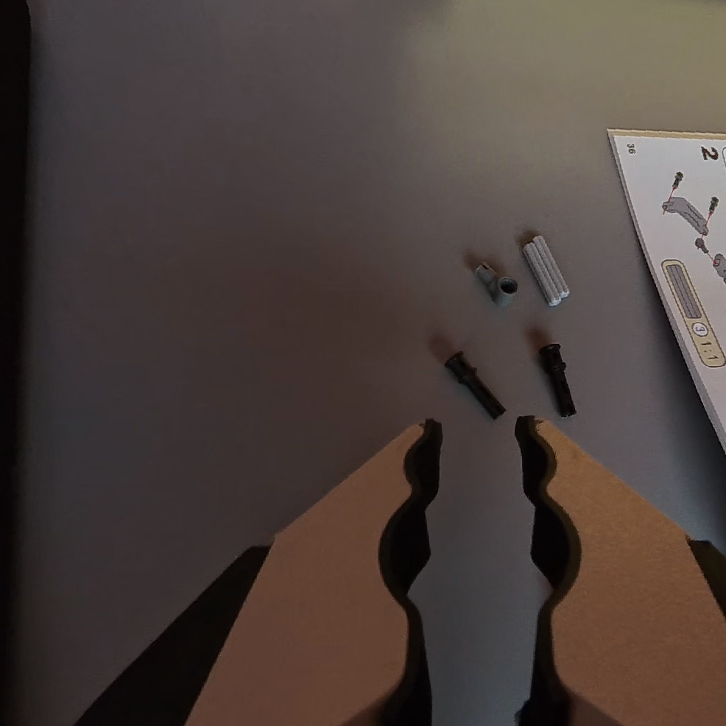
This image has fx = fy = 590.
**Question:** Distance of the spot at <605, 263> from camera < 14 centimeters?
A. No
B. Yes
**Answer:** A. No

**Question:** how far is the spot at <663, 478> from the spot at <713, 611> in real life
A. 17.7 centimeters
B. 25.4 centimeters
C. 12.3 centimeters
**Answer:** C. 12.3 centimeters

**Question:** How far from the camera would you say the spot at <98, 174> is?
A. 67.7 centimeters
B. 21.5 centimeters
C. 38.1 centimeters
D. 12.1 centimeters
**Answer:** B. 21.5 centimeters

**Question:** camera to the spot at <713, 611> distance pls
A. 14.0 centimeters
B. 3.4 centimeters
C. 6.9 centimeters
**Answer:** C. 6.9 centimeters

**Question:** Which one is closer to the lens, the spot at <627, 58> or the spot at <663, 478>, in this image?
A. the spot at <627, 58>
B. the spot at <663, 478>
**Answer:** B. the spot at <663, 478>

